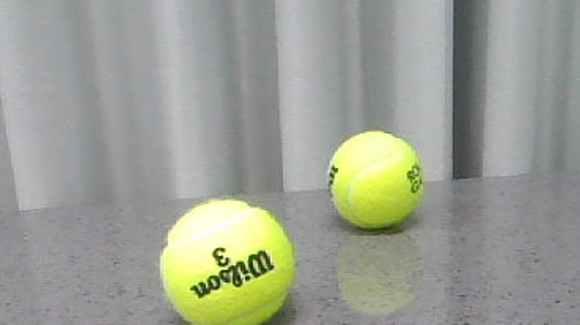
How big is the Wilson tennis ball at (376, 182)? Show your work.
Real size ≈ 6.7 cm
Endpoints: (376, 132), (376, 228)
Size in the image = 228 − 132 = 96 px
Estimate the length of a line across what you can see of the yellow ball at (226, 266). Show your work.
Real size ≈ 6.7 cm
Endpoints: (161, 266), (294, 266)
Size in the image = 294 − 161 = 133 px
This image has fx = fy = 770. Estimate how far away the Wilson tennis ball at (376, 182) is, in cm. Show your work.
Depth = focal length × real size / size in the image = 770 × 6.7 / 96 = 53.7 cm
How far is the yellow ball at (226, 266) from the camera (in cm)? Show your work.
Depth = focal length × real size / size in the image = 770 × 6.7 / 133 = 38.8 cm
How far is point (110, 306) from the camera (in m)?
0.445
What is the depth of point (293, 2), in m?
0.625
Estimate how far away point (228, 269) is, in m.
0.368
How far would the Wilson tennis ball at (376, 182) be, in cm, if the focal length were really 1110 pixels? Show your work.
Depth = focal length × real size / size in the image = 1110 × 6.7 / 96 = 77.5 cm
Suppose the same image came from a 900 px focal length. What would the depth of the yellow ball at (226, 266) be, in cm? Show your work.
Depth = focal length × real size / size in the image = 900 × 6.7 / 133 = 45.3 cm
